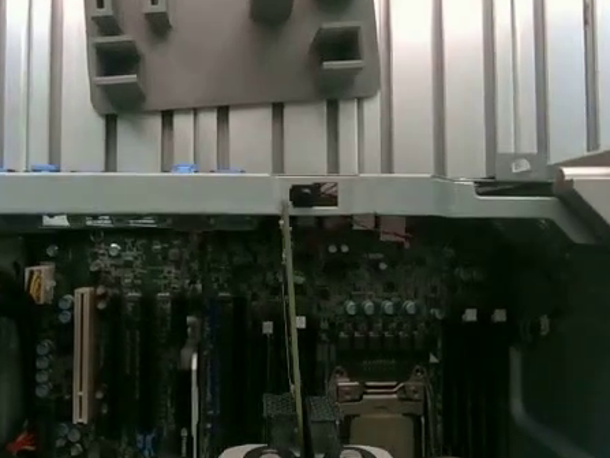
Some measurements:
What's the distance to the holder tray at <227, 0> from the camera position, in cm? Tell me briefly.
Roughly 37.9 cm from the viewpoint.
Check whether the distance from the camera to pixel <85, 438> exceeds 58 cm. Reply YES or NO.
NO
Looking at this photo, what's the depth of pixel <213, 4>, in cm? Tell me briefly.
37.8 cm from the camera.
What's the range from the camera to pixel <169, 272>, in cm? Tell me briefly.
It's 36.1 cm away.
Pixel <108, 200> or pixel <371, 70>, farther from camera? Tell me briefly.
Pixel <371, 70>, I'd say.
